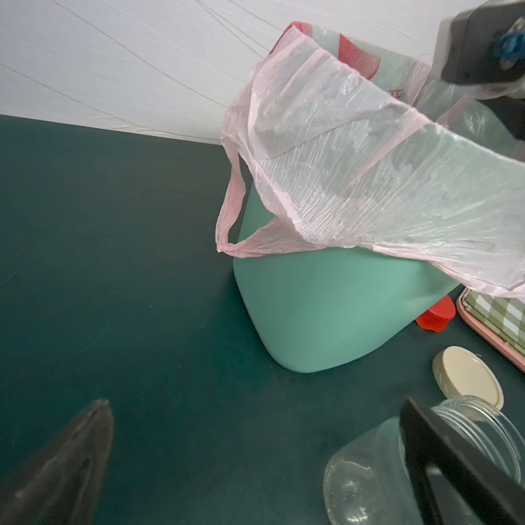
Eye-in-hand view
left or right from the jaws to the jar: Right.
the jar forward offset from the jaw tips along the gripper's pointing direction: 8 centimetres.
